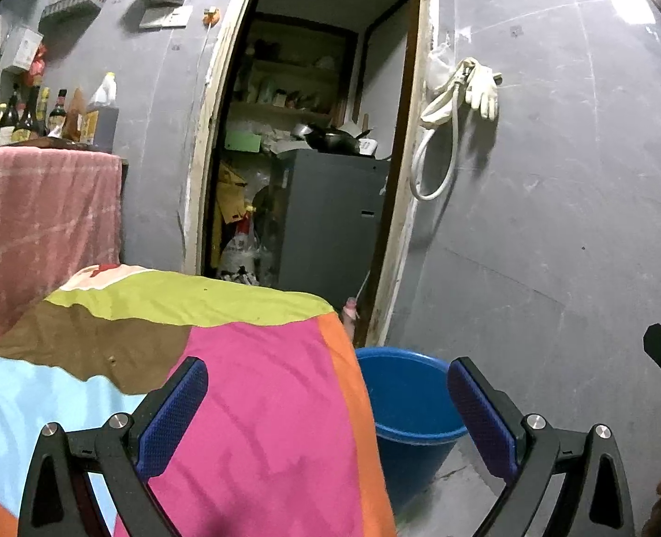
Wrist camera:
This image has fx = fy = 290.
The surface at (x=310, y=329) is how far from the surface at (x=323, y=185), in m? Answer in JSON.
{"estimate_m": 0.998}
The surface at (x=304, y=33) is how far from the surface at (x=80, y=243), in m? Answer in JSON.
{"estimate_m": 2.231}
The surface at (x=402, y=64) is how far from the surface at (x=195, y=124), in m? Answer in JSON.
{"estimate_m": 1.210}
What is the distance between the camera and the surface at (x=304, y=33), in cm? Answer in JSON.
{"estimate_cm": 169.2}
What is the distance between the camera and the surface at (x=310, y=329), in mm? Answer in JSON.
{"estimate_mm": 357}
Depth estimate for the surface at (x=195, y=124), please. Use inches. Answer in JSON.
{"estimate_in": 27.6}
